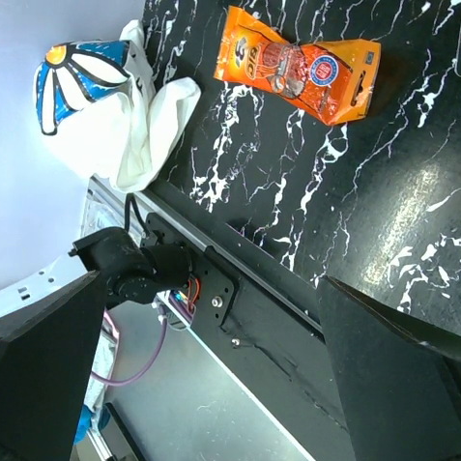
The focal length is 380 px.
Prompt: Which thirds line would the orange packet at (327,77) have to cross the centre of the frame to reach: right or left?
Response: left

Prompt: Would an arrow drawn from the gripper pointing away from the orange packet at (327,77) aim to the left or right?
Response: left

